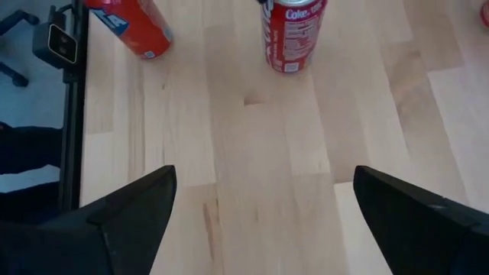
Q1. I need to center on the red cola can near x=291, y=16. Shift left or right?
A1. right

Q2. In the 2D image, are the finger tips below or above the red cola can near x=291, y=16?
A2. Below

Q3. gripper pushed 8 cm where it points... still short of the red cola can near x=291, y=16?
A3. Yes

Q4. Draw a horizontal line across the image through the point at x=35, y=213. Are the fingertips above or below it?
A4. Above

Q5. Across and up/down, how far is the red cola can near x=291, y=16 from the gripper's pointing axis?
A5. 3.3 cm right, 8.0 cm up

